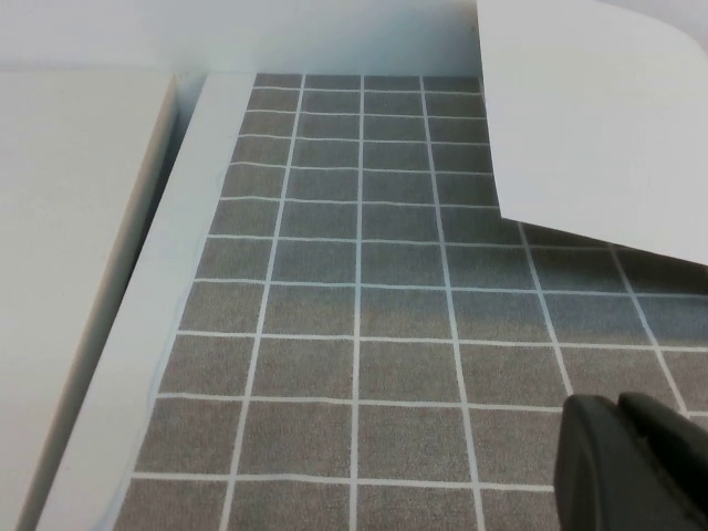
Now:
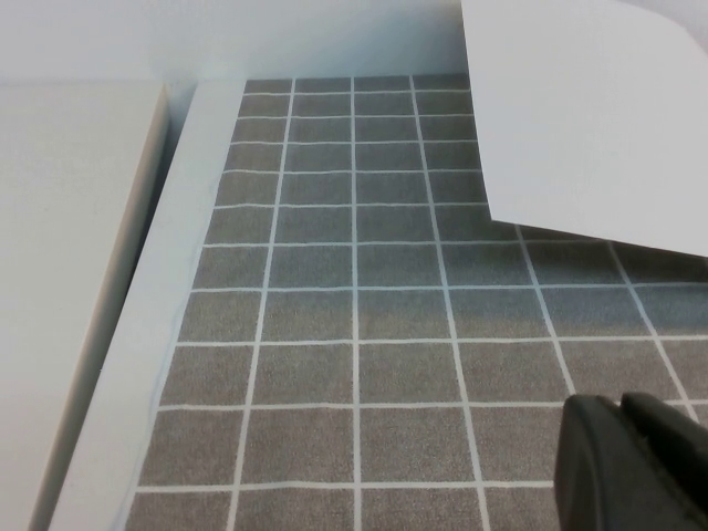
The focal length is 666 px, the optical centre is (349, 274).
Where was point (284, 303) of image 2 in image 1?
[287, 297]
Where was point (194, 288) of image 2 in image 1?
[197, 277]
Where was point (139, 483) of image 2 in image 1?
[135, 469]
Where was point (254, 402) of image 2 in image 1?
[254, 393]
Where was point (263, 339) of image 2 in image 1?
[264, 331]
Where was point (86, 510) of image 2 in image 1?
[81, 494]
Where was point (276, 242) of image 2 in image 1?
[280, 236]
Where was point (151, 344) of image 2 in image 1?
[151, 331]
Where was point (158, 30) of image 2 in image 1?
[171, 19]
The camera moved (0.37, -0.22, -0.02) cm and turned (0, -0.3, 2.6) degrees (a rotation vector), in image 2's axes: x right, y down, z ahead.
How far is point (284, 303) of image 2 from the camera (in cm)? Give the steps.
In image 1: (287, 297)
Lens distortion: small
With the camera's turn undone = (287, 297) rotated by (0, 0.3, -2.6) degrees = (292, 300)
Disparity in x = 292 - 284 = 8 px, too small to triangulate
Estimated depth ≈ 35.4 cm
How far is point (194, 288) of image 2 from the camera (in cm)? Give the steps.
In image 1: (197, 277)
Lens distortion: small
With the camera's turn undone = (197, 277) rotated by (0, 0.3, -2.6) degrees = (201, 284)
Disparity in x = 201 - 194 = 7 px, too small to triangulate
Estimated depth ≈ 36.7 cm
